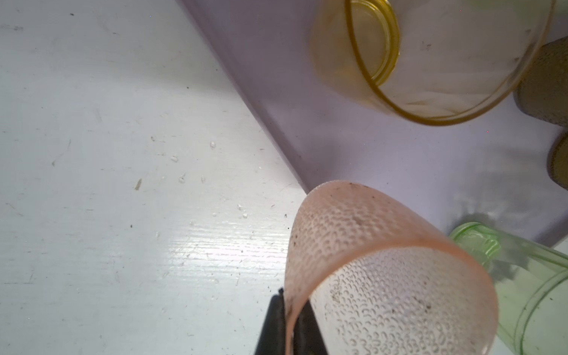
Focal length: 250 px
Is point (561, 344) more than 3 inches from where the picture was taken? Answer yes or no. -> yes
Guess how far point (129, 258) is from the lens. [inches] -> 7.5 inches
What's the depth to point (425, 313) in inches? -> 4.3 inches
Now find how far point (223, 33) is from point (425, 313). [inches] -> 6.9 inches
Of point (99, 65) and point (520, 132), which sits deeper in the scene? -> point (520, 132)
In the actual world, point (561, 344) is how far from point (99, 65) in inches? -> 13.8 inches
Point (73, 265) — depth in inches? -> 7.3 inches
